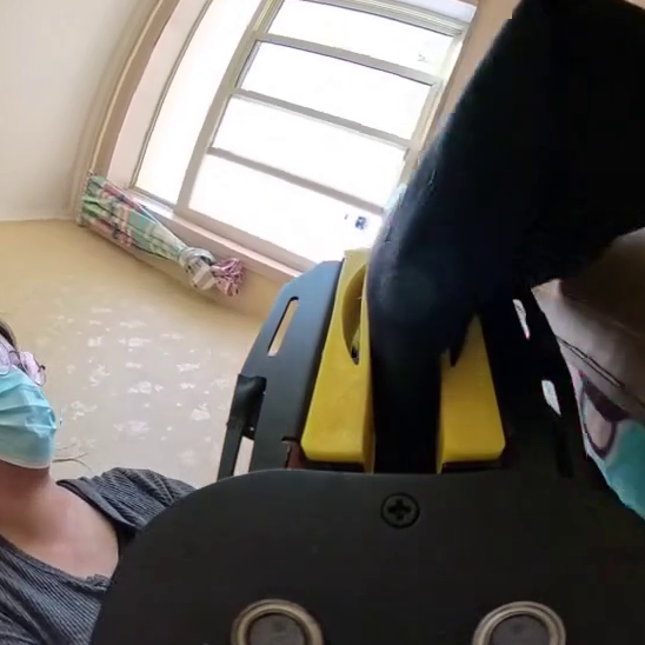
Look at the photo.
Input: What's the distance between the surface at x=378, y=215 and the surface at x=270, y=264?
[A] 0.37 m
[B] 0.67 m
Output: B
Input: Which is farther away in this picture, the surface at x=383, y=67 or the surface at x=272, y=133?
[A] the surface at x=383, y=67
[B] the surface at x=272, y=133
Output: B
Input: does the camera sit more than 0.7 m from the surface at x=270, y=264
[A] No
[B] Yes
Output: B
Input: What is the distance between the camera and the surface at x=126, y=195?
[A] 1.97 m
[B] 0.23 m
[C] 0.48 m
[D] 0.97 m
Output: A
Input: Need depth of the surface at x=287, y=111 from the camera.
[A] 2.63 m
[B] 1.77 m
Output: B
